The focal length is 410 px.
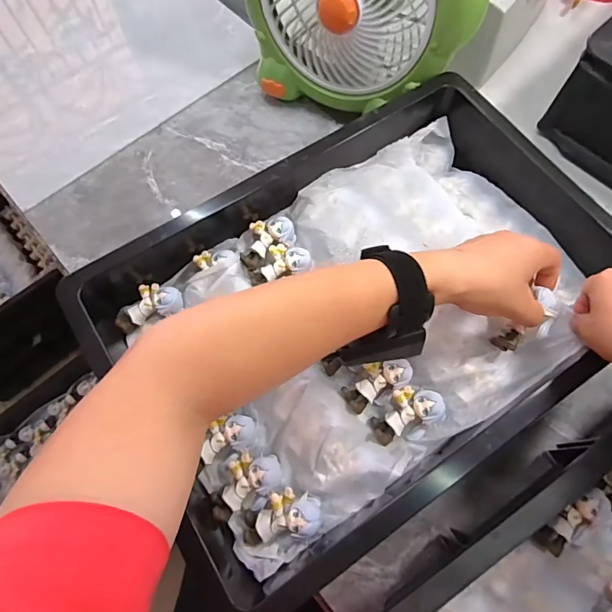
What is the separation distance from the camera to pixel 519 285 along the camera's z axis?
29.6 cm

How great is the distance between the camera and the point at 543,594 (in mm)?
323

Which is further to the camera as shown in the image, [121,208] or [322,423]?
[121,208]

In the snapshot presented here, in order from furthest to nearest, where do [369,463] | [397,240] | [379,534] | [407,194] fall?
[407,194], [397,240], [369,463], [379,534]

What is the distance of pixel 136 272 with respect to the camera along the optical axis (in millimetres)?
405

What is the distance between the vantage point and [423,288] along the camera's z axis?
0.876ft

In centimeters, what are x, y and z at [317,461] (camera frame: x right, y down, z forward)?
(1.0, 12.9, 34.0)

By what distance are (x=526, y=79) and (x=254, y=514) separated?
2.019ft

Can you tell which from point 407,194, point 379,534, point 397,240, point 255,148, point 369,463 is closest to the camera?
point 379,534

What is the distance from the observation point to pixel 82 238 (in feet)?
1.586

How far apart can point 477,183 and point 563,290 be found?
0.142 metres

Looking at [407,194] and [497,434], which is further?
[407,194]

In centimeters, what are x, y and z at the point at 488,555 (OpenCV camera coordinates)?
(12.4, 16.9, 28.0)

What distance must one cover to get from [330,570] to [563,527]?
7.34 inches

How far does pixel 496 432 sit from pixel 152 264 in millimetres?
338

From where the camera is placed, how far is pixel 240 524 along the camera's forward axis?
34.3 cm

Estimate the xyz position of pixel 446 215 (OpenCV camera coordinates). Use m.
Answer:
(0.150, -0.096, 0.440)

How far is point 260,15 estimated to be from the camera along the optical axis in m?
0.440

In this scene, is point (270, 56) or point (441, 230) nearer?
point (441, 230)

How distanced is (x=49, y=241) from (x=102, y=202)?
7.5 cm

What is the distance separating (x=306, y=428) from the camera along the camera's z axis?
345 mm

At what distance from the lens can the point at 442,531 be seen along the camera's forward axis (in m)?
0.364

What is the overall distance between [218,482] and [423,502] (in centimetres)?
17.1
